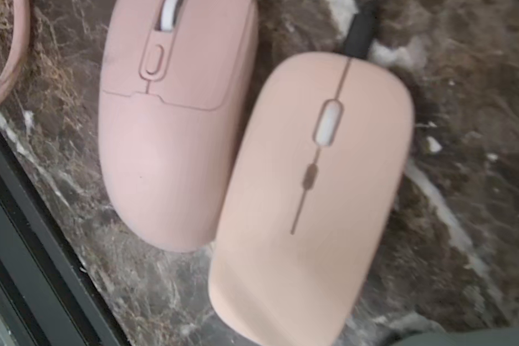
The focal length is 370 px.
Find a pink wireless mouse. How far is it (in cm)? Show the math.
Pixel: (179, 47)
Edge pixels: (100, 87), (240, 115)
Size in the image = √((240 − 100)² + (115 − 87)²) = 143 px
Actual size ≈ 5.4 cm
Distance = focal length × actual size / size in the image = 370 × 5.4 / 143 = 14.0 cm
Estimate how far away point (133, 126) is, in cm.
13.5
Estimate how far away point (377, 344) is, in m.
0.152
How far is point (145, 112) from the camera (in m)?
0.132
